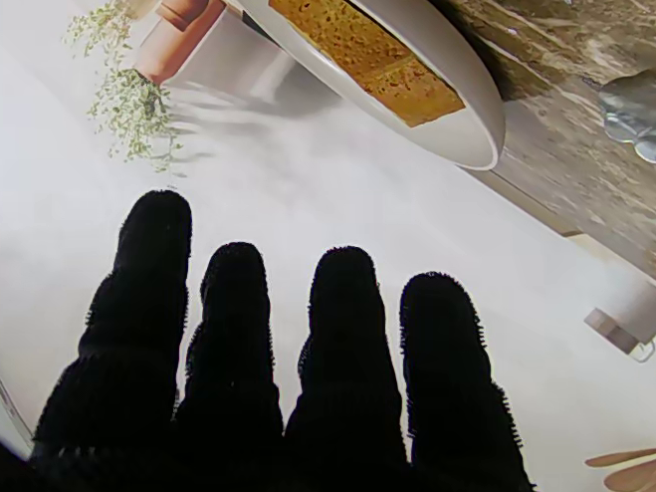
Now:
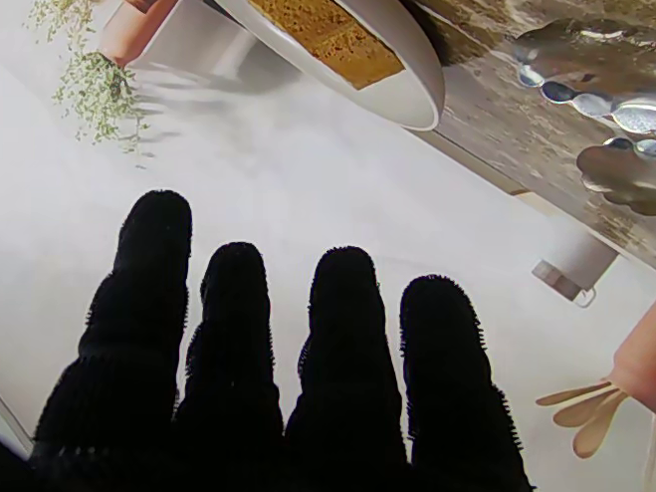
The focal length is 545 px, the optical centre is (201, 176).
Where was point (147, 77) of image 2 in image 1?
[183, 96]
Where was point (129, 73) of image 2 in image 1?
[165, 91]
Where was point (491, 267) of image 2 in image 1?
[540, 313]
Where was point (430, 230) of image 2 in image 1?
[474, 269]
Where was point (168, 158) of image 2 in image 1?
[200, 179]
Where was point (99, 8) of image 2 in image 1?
[136, 25]
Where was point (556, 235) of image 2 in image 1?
[612, 282]
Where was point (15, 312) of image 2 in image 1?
[38, 328]
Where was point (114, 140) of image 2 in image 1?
[147, 159]
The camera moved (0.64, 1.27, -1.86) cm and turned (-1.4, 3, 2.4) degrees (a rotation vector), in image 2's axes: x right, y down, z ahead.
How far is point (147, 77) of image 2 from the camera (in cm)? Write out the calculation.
In image 1: (183, 96)
Lens distortion: small
Without the rotation = (183, 96) rotated by (1.4, -3, -2.4) degrees = (151, 83)
Shift in y = 83 - 77 = 6 px, too small to triangulate
Depth by eye ≈ 79.4 cm
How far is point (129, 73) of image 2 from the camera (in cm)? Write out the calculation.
In image 1: (165, 91)
Lens distortion: small
Without the rotation = (165, 91) rotated by (1.4, -3, -2.4) degrees = (132, 79)
Shift in y = 79 - 73 = 6 px, too small to triangulate
Depth by eye ≈ 80.5 cm
